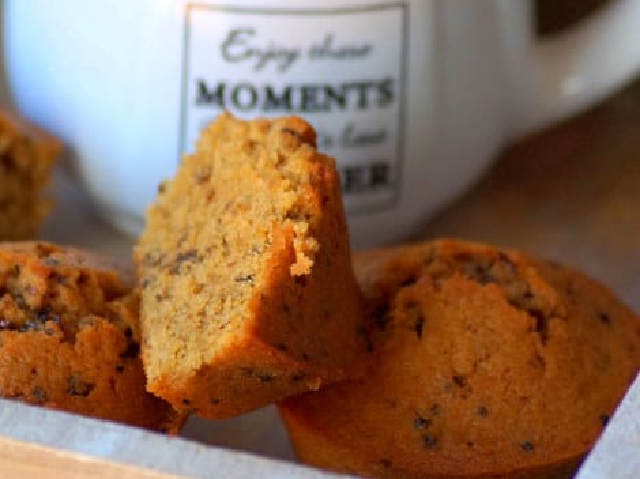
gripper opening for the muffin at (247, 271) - 0.044 m
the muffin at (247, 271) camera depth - 0.476 m
